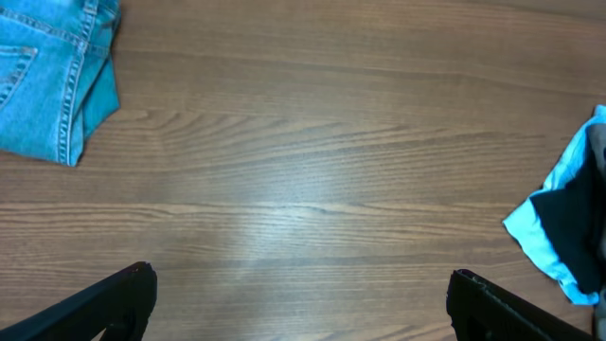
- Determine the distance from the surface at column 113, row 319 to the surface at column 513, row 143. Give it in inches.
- 23.4 in
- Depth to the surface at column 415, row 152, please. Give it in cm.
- 46.9 cm
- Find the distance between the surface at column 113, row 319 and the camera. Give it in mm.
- 75 mm
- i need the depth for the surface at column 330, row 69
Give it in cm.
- 47.2 cm
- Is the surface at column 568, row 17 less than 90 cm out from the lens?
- yes
